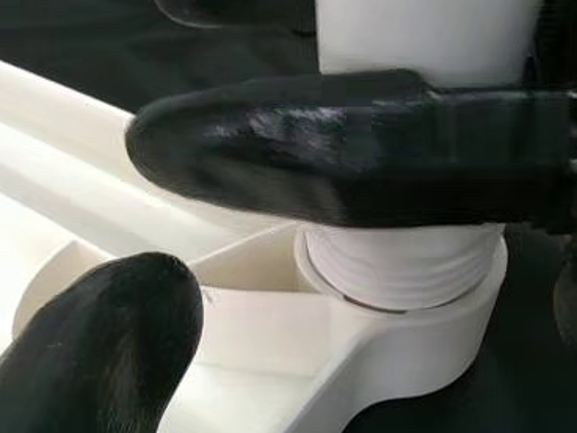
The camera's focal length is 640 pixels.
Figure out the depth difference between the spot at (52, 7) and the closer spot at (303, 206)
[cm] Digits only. 28.0
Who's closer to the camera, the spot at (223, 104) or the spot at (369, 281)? spot at (223, 104)
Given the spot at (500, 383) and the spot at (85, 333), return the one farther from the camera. spot at (500, 383)
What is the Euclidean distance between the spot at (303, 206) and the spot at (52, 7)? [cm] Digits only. 33.1
